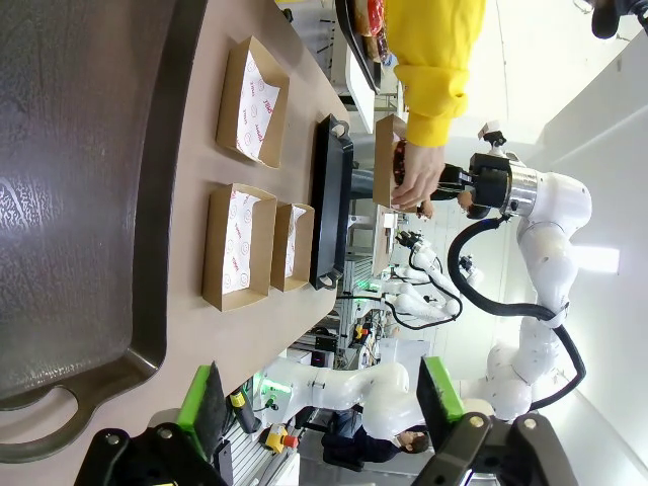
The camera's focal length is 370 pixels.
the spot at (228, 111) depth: 39.4cm
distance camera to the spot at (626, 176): 212.7cm
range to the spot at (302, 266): 69.5cm
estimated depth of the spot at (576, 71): 311.0cm
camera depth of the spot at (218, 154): 40.4cm
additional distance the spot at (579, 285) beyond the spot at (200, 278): 234.0cm
